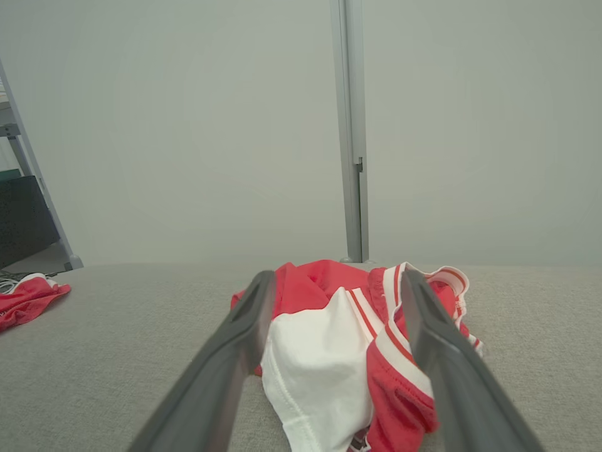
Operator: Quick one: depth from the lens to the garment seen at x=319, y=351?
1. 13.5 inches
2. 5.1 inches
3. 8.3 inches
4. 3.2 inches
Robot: 3
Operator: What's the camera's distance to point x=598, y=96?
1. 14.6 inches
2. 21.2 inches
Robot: 2
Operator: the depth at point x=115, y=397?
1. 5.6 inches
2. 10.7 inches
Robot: 2
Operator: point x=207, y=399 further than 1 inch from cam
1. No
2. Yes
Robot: 2
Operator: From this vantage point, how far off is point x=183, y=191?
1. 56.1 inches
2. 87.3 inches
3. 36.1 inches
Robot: 3
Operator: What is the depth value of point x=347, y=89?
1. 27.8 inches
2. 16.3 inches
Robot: 1
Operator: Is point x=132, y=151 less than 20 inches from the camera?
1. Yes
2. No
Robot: 2
